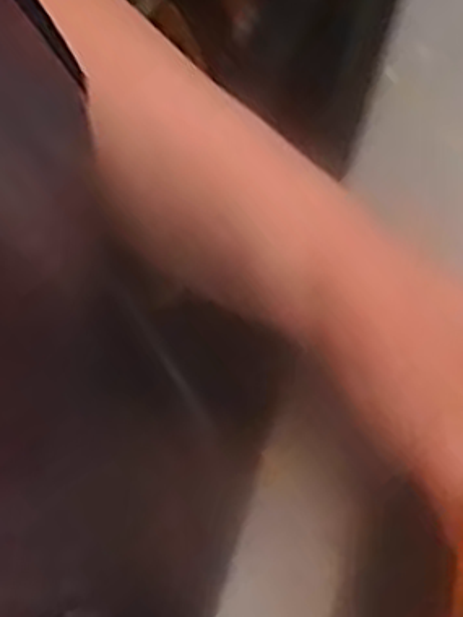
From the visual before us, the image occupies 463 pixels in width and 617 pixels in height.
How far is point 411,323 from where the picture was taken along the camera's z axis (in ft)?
1.114

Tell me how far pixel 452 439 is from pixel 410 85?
22.7 centimetres

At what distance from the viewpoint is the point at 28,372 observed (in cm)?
31.6

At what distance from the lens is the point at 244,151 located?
38.8 cm

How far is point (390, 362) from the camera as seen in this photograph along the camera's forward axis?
33.7 cm

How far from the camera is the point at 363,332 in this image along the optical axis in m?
0.343

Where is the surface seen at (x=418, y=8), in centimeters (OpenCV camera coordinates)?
(9.1, -14.6, 53.2)

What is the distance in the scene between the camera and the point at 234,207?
376 millimetres

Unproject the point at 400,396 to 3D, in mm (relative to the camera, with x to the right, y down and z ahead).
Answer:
(51, 26, 334)

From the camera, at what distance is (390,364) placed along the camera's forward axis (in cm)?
33.7

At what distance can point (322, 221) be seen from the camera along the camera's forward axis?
0.369 meters

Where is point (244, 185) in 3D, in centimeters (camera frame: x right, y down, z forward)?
(0.4, -4.2, 37.8)

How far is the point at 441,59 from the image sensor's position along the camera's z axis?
513 millimetres
